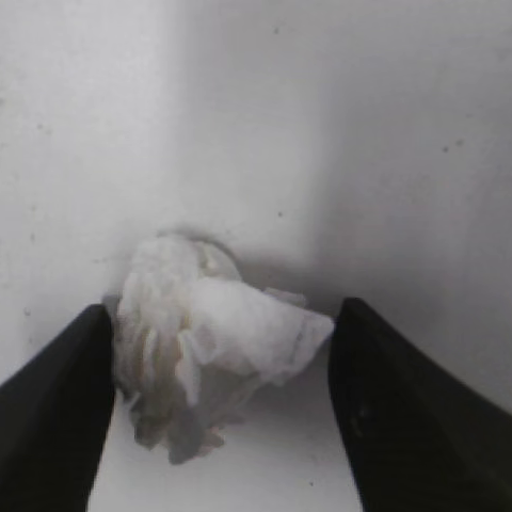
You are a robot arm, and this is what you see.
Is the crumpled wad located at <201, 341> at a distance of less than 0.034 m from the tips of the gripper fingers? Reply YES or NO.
YES

